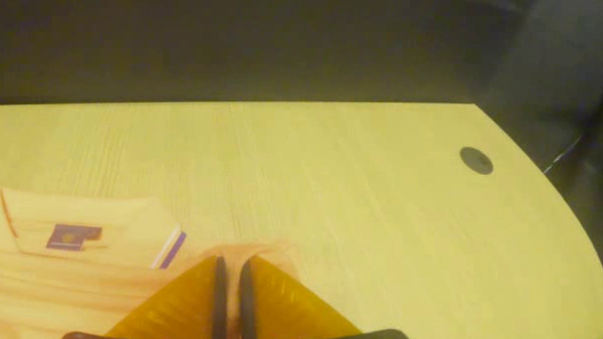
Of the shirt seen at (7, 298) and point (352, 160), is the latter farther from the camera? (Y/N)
Y
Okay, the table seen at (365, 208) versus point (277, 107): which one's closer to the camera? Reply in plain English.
Out of the table seen at (365, 208) and point (277, 107), closest to the camera is the table seen at (365, 208).
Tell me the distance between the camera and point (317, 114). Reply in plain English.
Point (317, 114) has a depth from the camera of 14.6 inches.
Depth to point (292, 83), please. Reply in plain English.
Point (292, 83) appears at a camera distance of 13.9 inches.
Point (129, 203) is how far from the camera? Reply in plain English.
The camera's distance to point (129, 203) comes out to 8.8 inches.
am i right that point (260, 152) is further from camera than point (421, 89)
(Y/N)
N
